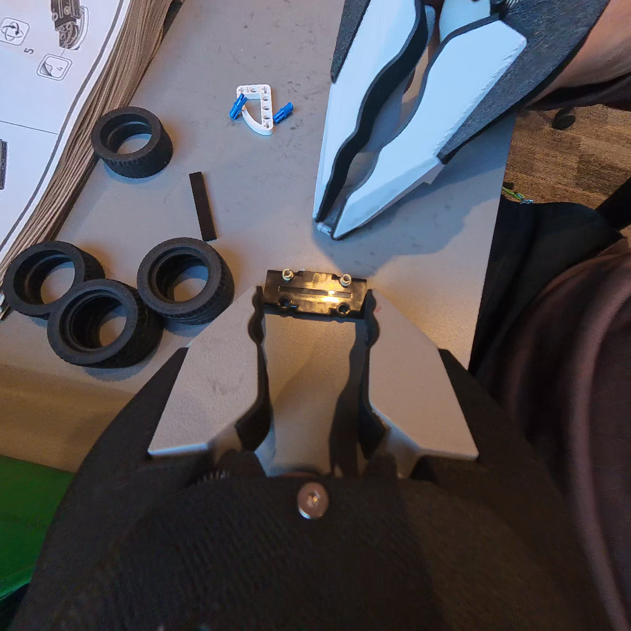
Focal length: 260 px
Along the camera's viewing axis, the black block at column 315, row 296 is 14.6 cm out.
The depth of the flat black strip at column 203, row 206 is 16.4 cm.
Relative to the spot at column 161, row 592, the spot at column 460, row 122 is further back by 6.5 cm.
